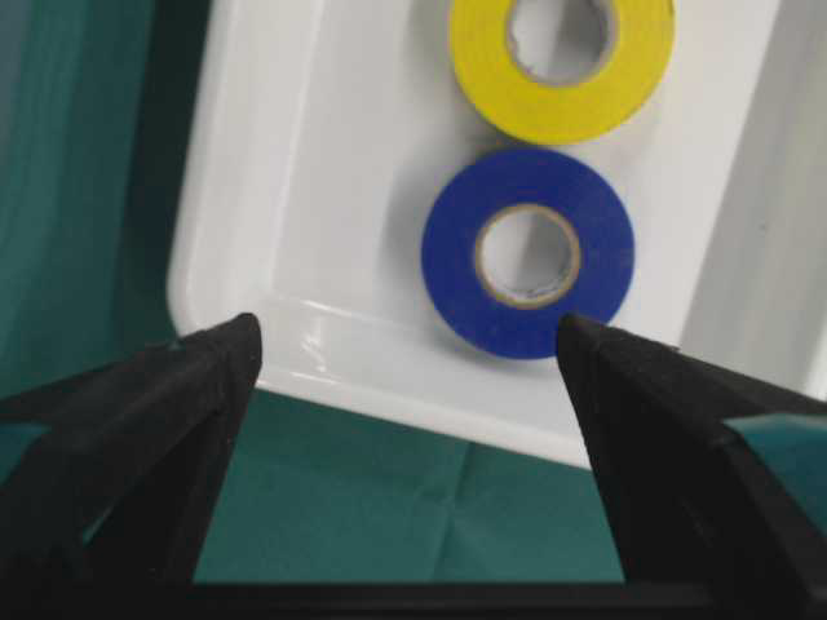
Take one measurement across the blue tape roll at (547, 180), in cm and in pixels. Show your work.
Physical size ≈ 7.3 cm
Opposite edges: (436, 308), (615, 194)
Size in pixels = √((615 - 436)² + (308 - 194)²) = 212 px
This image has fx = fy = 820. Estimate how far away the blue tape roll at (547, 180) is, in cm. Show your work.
Depth = focal length · physical size / size in pixels = 820 · 7.3 / 212 = 28.2 cm
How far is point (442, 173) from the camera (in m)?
0.302
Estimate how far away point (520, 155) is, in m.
0.280
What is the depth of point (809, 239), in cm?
27.6
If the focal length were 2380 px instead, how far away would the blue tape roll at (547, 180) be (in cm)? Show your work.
Depth = focal length · physical size / size in pixels = 2380 · 7.3 / 212 = 82.0 cm
